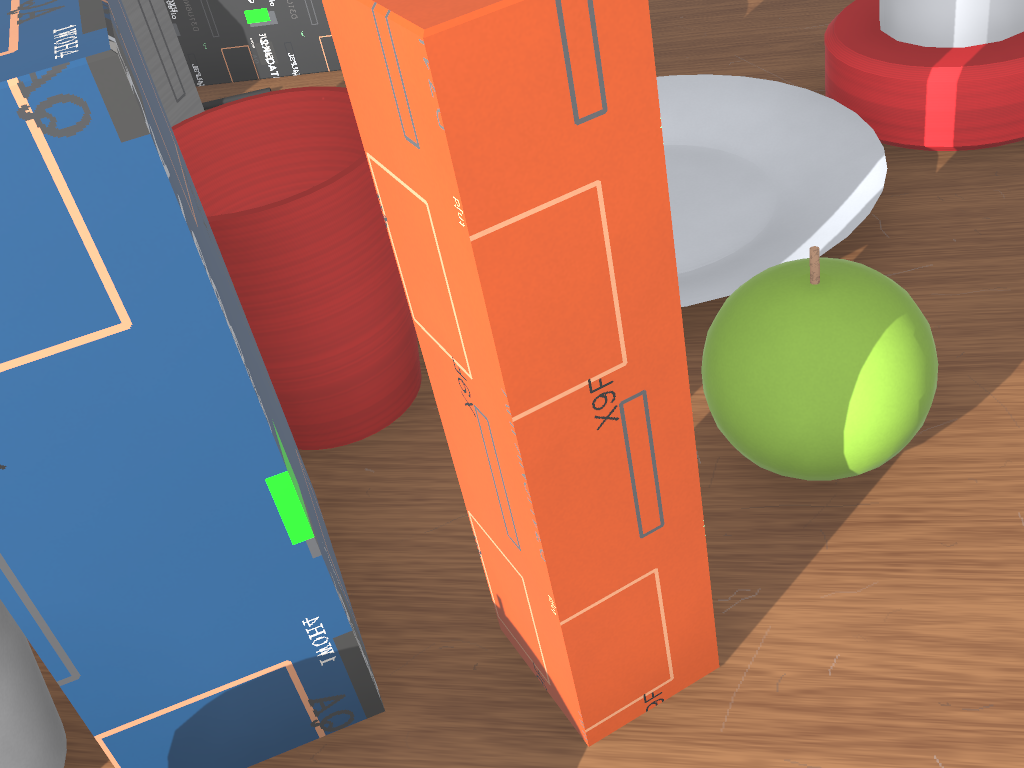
What's the depth of the spot at pixel (x=535, y=357) in this frame? Roughly is fine. Use a full sentence.
=> The picture puts the spot at pixel (x=535, y=357) at a depth of 20cm.
depth from camera for the cup at pixel (x=308, y=258)
Roughly is fine. Use a full sentence.
=> The camera is separated from the cup at pixel (x=308, y=258) by 32cm.
How distant is the cup at pixel (x=308, y=258) from the spot at pixel (x=969, y=715)? Roughly is fine. Use a full sentence.
=> The real-world distance between the spot at pixel (x=969, y=715) and the cup at pixel (x=308, y=258) is approximately 20cm.
So is the spot at pixel (x=974, y=294) further from the camera than 16cm, would you say?
=> Yes
Find the real distance, not the image one, between the spot at pixel (x=450, y=408) and the spot at pixel (x=974, y=294). Roughly is fine. Use a full sentence.
=> distance from the spot at pixel (x=450, y=408) to the spot at pixel (x=974, y=294) is roughly 21cm
Would you say the spot at pixel (x=969, y=715) sits under 10cm away from the camera?
=> No
Between the spot at pixel (x=294, y=334) and the spot at pixel (x=943, y=245), what's the distance? Roughly is fine. Use a full sentence.
=> The distance from the spot at pixel (x=294, y=334) to the spot at pixel (x=943, y=245) is 23cm.
